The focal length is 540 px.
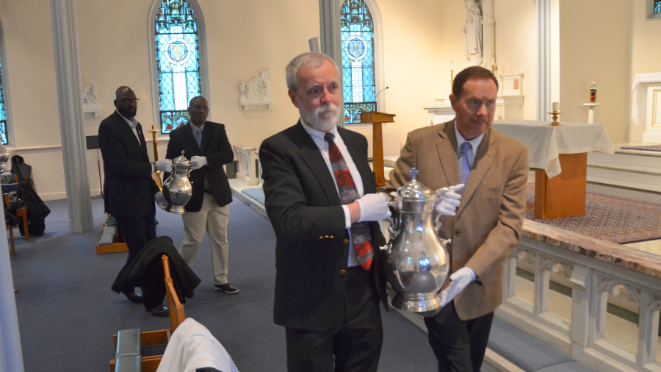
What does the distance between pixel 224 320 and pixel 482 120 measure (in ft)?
9.21

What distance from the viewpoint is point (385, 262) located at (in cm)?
170

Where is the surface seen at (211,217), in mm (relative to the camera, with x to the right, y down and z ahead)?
(-948, 254, 4324)

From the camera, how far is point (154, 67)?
11898 millimetres

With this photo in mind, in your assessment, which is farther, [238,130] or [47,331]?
[238,130]

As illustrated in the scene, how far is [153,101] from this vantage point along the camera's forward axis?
11.9 metres

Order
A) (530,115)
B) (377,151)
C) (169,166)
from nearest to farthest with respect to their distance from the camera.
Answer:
(169,166) < (377,151) < (530,115)

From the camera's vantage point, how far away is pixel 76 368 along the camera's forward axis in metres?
3.32

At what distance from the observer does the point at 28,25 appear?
10641mm

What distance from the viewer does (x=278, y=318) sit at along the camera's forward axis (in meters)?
1.76

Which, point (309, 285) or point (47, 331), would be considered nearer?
point (309, 285)

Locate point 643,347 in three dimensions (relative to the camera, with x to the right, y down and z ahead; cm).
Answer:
(143, 74, 249)

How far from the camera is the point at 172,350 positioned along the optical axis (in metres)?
1.72

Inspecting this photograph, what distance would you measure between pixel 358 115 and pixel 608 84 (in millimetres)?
5833

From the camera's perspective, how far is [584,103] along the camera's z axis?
985 centimetres

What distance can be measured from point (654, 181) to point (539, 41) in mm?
4485

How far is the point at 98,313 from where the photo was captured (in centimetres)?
425

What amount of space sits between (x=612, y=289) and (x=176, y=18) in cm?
1156

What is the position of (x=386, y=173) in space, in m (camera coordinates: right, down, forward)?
(1.10, -0.25, 10.66)

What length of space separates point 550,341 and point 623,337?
791 mm

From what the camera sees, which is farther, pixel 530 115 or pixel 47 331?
pixel 530 115

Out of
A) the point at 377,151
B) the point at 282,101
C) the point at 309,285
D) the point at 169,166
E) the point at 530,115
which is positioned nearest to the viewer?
the point at 309,285

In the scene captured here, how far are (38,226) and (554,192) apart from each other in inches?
248
